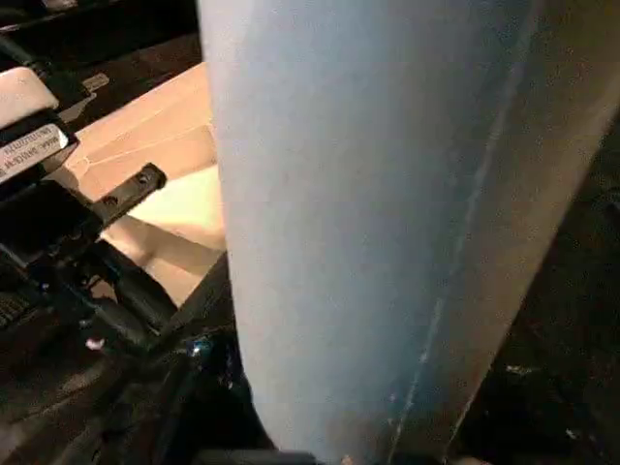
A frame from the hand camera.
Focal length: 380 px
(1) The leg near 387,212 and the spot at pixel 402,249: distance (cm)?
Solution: 0.6 centimeters
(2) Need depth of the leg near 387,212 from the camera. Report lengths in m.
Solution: 0.047 meters
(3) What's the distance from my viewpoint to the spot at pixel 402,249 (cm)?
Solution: 4.9 centimeters
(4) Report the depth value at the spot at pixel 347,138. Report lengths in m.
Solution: 0.044 meters
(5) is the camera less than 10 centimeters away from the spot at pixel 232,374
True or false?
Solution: true
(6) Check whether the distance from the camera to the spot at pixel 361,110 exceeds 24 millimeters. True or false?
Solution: true
